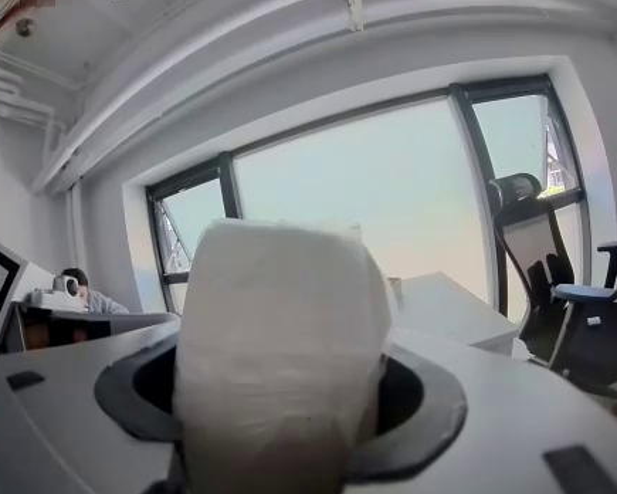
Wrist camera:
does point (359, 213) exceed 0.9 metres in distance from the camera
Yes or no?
Yes
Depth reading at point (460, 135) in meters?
The range from the camera to point (460, 135) is 1.15 metres.
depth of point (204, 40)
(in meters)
Point (204, 40) lies at roughly 0.57 metres from the camera.
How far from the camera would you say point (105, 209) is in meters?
The range from the camera to point (105, 209) is 1.42 metres.
